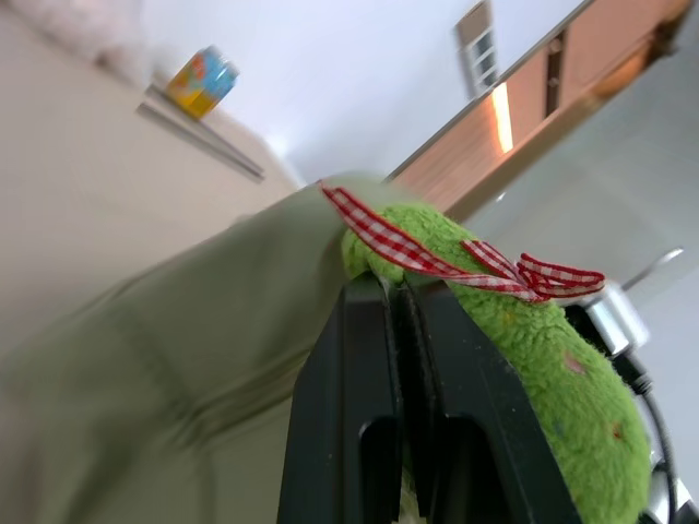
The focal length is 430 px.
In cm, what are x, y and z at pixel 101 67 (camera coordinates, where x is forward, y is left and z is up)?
(46.1, 27.4, 21.3)

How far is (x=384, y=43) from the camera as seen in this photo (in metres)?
0.870

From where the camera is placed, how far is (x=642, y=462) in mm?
78

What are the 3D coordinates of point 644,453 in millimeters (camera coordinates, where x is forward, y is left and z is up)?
(79, -54, -36)

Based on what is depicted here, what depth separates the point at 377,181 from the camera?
123 mm

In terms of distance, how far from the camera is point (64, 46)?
1.330ft

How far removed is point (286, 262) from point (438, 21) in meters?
0.967

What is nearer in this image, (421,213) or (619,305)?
(421,213)

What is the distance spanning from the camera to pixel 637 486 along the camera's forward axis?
0.076m

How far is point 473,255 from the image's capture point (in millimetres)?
103

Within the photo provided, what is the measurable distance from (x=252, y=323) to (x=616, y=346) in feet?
0.817

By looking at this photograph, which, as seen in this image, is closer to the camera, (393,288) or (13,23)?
(393,288)

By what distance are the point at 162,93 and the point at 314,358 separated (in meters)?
0.608

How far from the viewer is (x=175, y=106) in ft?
1.902

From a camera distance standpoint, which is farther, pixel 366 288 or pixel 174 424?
pixel 174 424

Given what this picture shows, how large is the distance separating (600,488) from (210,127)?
2.232 feet

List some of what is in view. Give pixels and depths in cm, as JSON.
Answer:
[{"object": "plush", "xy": [534, 371], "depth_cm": 8.8}, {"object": "red-white checked ribbon", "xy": [409, 251], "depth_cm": 9.5}]

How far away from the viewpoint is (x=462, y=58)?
103.4cm
